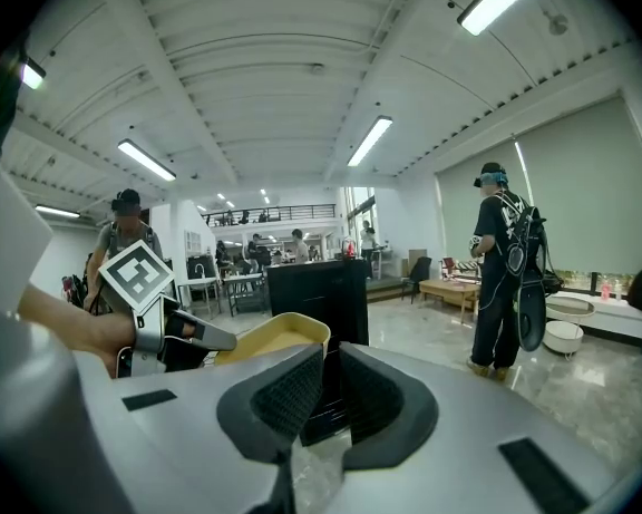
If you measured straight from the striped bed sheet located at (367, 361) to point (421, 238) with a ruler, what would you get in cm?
no striped bed sheet in view

Are the camera and point (315, 298) less than 200 centimetres apart? (Y/N)
Y

Estimate how far from the lens point (402, 304) is. (Unit: cm)
approximately 284 centimetres

